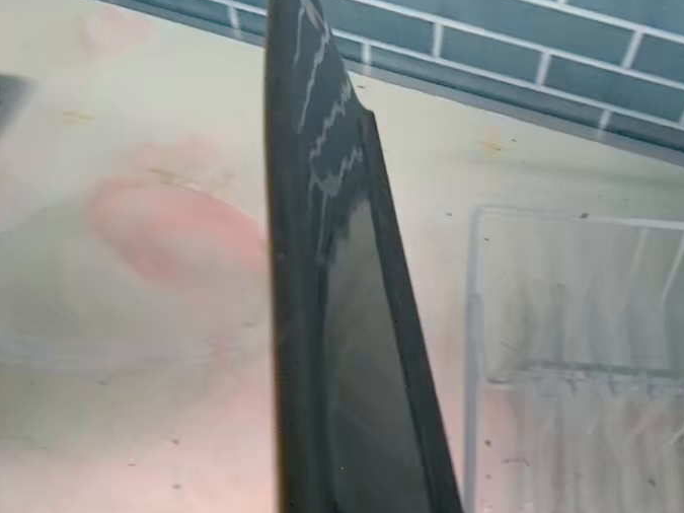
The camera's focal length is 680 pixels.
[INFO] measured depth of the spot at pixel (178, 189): 54.6 cm.
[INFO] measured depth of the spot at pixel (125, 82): 60.0 cm.
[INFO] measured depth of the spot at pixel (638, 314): 47.4 cm.
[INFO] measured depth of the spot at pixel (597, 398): 44.5 cm.
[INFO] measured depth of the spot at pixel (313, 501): 6.7 cm.
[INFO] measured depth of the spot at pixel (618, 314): 47.5 cm.
